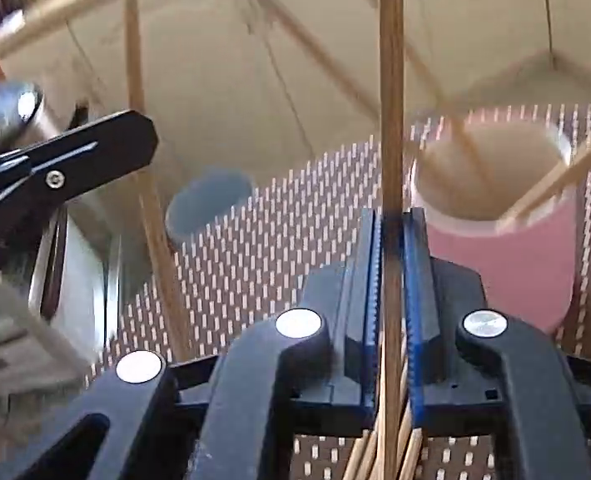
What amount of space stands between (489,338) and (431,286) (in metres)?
0.018

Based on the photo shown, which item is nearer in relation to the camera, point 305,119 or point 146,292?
point 146,292

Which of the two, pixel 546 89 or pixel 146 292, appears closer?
pixel 146 292

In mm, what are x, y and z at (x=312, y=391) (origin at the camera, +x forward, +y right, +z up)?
(80, 2, -24)

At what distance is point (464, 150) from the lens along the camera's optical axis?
25.1 centimetres

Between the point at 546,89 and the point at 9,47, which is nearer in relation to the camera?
the point at 9,47

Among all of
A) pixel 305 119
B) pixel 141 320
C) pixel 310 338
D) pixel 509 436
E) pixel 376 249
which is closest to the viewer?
pixel 509 436

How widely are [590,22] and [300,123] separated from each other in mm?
873

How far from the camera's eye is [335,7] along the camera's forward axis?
3.901 ft

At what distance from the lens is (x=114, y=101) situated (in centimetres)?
119.1

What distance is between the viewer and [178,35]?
1.135 m

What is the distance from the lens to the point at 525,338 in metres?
0.077

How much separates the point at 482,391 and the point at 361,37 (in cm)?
130.9

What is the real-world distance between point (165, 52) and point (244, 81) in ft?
0.712

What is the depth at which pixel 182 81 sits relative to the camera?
47.66 inches

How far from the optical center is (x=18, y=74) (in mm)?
1079

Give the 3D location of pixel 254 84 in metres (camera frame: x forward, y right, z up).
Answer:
(1.260, -0.110, 0.388)

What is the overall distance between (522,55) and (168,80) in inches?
41.70

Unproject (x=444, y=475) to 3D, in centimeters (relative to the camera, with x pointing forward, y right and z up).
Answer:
(24.5, 7.0, -12.9)

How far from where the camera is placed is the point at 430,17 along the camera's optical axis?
4.151ft

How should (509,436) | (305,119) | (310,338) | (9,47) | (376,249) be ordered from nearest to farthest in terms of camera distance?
(509,436)
(310,338)
(376,249)
(9,47)
(305,119)

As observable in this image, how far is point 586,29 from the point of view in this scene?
3.924ft

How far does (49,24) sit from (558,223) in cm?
117.0
